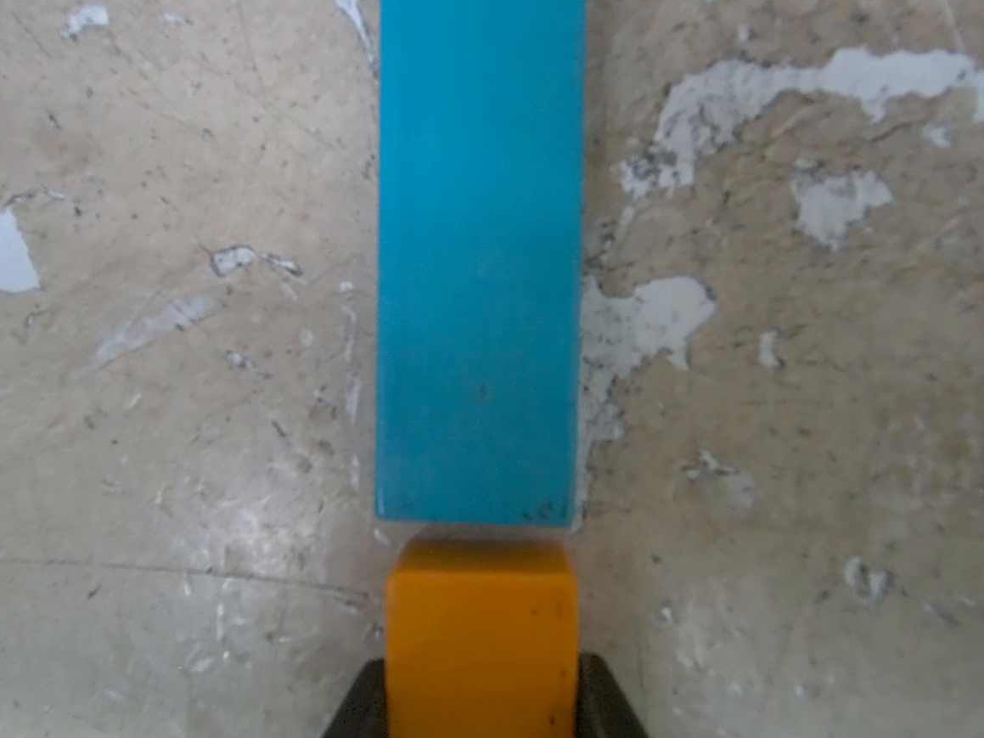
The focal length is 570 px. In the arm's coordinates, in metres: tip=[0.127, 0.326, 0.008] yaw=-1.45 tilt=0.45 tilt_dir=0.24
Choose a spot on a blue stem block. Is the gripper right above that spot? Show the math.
Blue stem block: pixel (479, 191)
Spot straight below the gripper: (480, 690)
Offset right in the image ≈ 0.000 m
Offset up in the image ≈ 0.074 m
Image right, in the arm's axes = (cos(yaw), sin(yaw)) = (cos(-1.45), sin(-1.45)) = (0.121, -0.993)
Image up, in the arm's axes = (-sin(yaw), cos(yaw)) = (0.993, 0.121)
Move = offset right × image right + offset up × image up = 0.000 × (0.121, -0.993) + 0.074 × (0.993, 0.121) = (0.073, 0.009) m
Goal = tip + move = (0.127, 0.326) + (0.073, 0.009) = (0.200, 0.335) m
Length of the move = √(0.073² + 0.009²) = 0.074 m
Lined up (within 0.02 m)? 0.074 ≥ 0.02, so no
